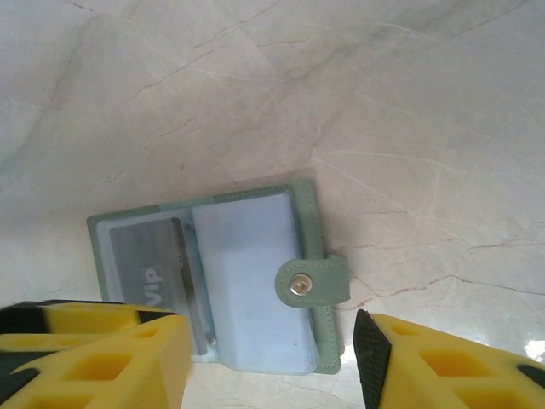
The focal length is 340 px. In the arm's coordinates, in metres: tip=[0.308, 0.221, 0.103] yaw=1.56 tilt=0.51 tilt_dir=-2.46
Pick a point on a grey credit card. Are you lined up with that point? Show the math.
Grey credit card: pixel (149, 277)
Where the gripper would land: (323, 267)
Error right in the picture ~ -0.110 m
Error up in the picture ~ -0.017 m
Picture right, in the arm's axes = (cos(yaw), sin(yaw)) = (cos(1.56), sin(1.56)) = (0.011, 1.000)
Picture up, in the arm's axes = (-sin(yaw), cos(yaw)) = (-1.000, 0.011)
Move = error right * picture right + error up * picture up = -0.110 * (0.011, 1.000) + (-0.017) * (-1.000, 0.011) = (0.016, -0.110) m
Target = tip + move = (0.308, 0.221) + (0.016, -0.110) = (0.324, 0.111) m
Distance to move = sqrt(0.016**2 + (-0.110)**2) = 0.111 m
Lined up (within 0.02 m)? 0.111 >= 0.02, so no
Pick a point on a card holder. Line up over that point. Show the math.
Card holder: pixel (247, 281)
Where the gripper would land: (323, 267)
Error right in the picture ~ -0.046 m
Error up in the picture ~ -0.015 m
Picture right, in the arm's axes = (cos(yaw), sin(yaw)) = (cos(1.56), sin(1.56)) = (0.011, 1.000)
Picture up, in the arm's axes = (-sin(yaw), cos(yaw)) = (-1.000, 0.011)
Move = error right * picture right + error up * picture up = -0.046 * (0.011, 1.000) + (-0.015) * (-1.000, 0.011) = (0.014, -0.046) m
Target = tip + move = (0.308, 0.221) + (0.014, -0.046) = (0.322, 0.175) m
Distance to move = sqrt(0.014**2 + (-0.046)**2) = 0.048 m
Lined up already (within 0.02 m)? 0.048 >= 0.02, so no
